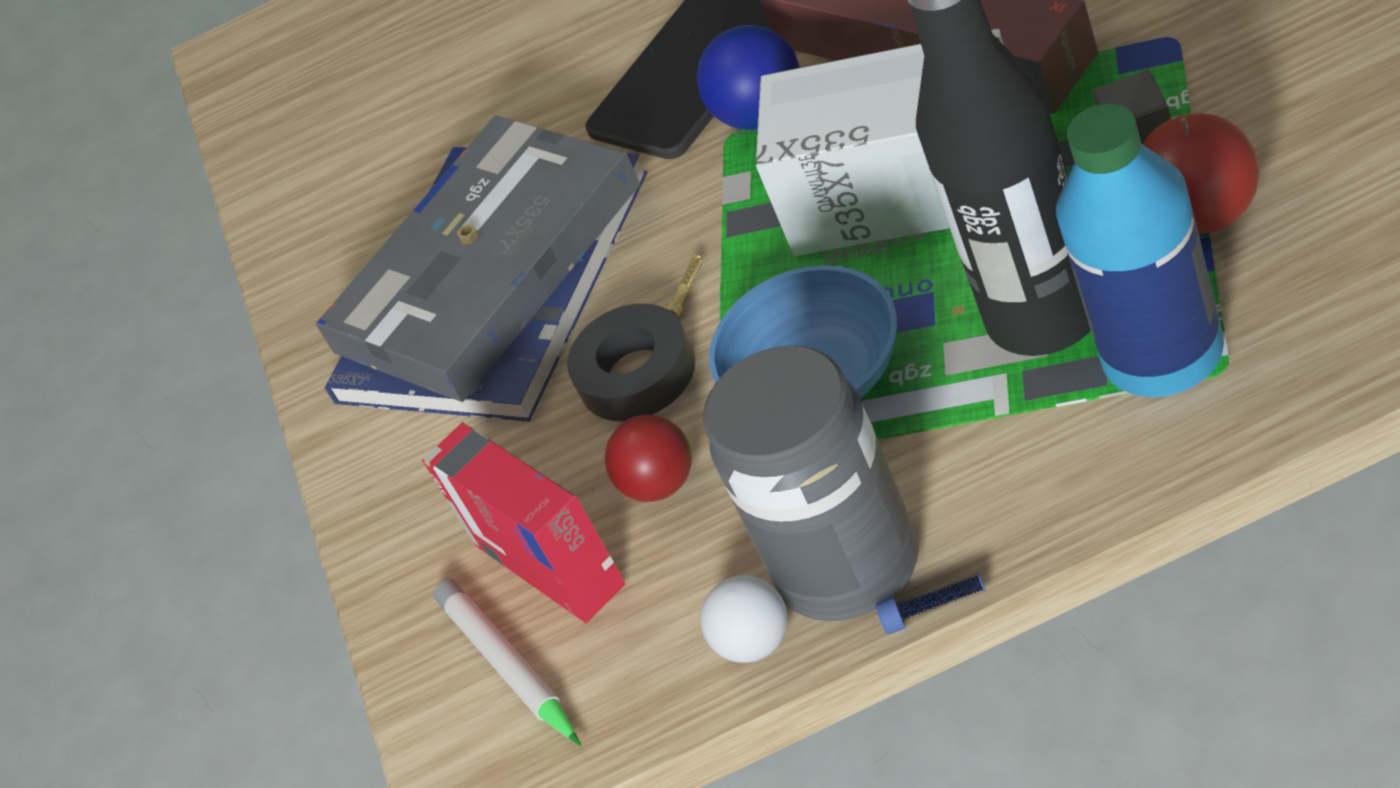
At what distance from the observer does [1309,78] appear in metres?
1.311

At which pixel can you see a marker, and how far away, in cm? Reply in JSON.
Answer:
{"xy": [503, 657], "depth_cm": 121.3}

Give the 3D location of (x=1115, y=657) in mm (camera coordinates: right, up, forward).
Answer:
(350, -222, 2162)

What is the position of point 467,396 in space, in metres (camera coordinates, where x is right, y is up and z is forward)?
(-0.121, -0.001, 1.330)

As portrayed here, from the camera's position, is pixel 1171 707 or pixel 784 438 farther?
pixel 1171 707

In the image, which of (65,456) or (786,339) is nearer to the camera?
(786,339)

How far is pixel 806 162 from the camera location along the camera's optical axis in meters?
1.289

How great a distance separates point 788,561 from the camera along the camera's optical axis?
1.146 metres

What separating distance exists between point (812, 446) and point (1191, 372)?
21.2 cm

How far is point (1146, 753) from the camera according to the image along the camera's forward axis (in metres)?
2.094

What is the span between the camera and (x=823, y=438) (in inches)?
43.08

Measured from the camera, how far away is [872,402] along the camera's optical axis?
126.0 cm

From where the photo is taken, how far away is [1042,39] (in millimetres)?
1330

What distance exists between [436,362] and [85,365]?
160.2cm

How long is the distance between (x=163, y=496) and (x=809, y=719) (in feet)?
5.247

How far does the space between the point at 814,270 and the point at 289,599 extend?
4.341 feet

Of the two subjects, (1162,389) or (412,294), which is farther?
(412,294)

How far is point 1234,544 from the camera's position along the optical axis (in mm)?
2198
